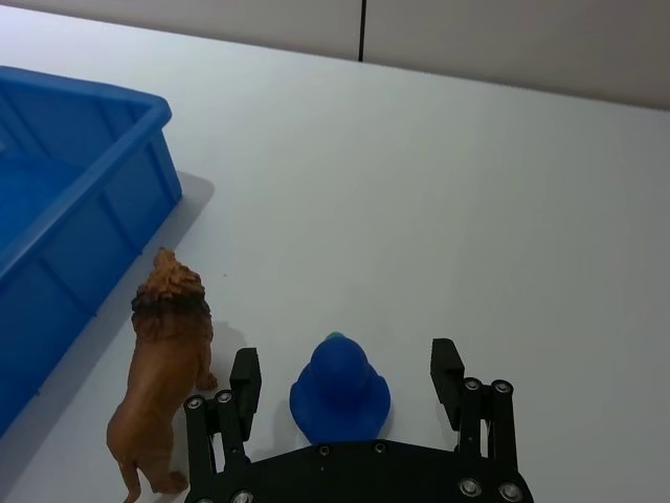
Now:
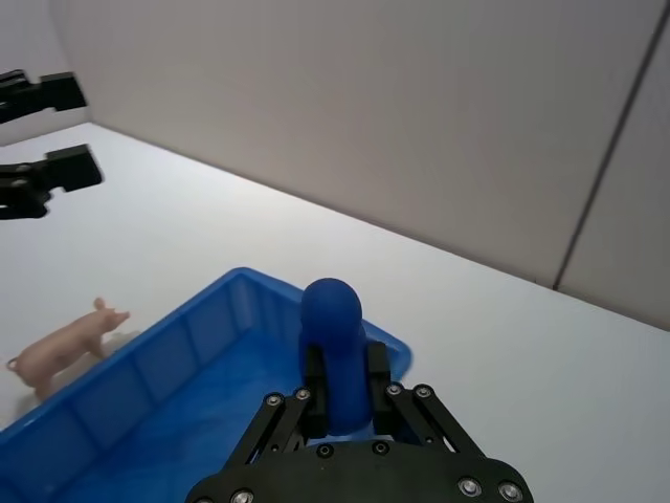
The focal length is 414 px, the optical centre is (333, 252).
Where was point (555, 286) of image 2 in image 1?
[359, 58]
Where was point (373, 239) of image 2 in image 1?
[162, 45]
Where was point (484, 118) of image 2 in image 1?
out of view
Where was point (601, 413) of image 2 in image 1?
[395, 151]
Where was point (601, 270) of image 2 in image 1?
[395, 25]
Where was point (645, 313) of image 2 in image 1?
[440, 65]
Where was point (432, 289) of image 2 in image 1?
[231, 80]
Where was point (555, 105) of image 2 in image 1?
out of view
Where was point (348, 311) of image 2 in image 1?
moved
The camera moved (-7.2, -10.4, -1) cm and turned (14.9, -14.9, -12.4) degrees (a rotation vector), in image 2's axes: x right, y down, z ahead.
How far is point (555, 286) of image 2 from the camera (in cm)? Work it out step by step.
Match in image 1: (359, 58)
Lens distortion: small
Without the rotation = (359, 58) rotated by (-14.9, 14.9, 12.4) degrees = (494, 191)
Shift in y = 191 - 286 = -95 px
Pixels from centre = 191 - 252 = -61 px
Depth = (focal length * move down - pixels from centre * move ahead) / shift = (414 * (-10.4) - (-61) * (-1)) / (-95) = (-4305.6 - 61) / (-95) = -4366.6 / (-95) = 46.0 cm
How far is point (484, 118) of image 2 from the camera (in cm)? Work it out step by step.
Match in image 1: out of view, so can't triangulate
Depth: about 41.2 cm
